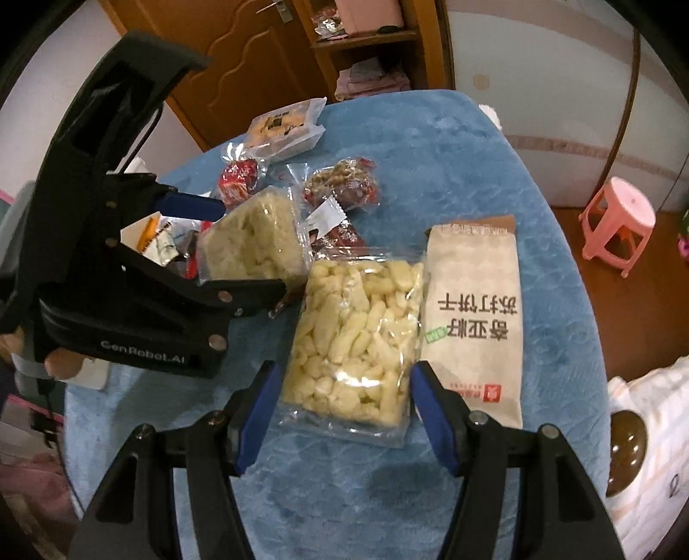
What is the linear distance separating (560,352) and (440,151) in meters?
0.193

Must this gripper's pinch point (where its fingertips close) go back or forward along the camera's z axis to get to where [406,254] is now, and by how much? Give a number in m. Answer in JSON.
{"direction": "forward", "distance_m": 0.040}

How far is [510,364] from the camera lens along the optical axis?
0.368 ft

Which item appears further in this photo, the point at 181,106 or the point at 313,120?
the point at 181,106

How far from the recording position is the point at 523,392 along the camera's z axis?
11.4 centimetres

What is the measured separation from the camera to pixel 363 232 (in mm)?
187

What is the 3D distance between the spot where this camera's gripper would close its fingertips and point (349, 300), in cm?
3.5

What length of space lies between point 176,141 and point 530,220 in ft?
5.362

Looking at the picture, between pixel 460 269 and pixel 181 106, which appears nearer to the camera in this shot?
pixel 460 269

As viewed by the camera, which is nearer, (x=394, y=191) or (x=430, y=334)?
(x=430, y=334)

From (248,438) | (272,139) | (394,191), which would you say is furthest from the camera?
(272,139)

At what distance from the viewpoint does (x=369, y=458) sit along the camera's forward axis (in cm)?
12.3

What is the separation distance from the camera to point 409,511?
103 mm

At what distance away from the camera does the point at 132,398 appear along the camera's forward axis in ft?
0.600

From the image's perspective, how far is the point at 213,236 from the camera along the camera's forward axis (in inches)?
6.59

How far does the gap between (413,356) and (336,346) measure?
0.038m

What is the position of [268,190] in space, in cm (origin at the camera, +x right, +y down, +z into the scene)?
(-4.8, -6.7, 15.2)

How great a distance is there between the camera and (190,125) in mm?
1105

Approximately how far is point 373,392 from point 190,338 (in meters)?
0.082

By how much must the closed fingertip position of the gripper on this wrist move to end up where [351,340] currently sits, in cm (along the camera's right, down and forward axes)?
(0.2, -1.6, -0.3)

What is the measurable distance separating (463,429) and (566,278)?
0.140 meters

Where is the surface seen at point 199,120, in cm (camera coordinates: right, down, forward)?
(-84.8, -102.2, 110.0)

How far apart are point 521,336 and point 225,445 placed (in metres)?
0.141

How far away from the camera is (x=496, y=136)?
0.198 m

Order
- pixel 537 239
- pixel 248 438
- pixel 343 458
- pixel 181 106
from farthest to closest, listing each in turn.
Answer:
pixel 181 106, pixel 537 239, pixel 343 458, pixel 248 438

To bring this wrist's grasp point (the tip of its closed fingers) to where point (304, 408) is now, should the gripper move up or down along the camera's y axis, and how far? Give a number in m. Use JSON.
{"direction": "down", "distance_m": 0.018}

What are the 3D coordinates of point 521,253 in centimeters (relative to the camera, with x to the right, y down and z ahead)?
(11.8, -2.9, 14.7)
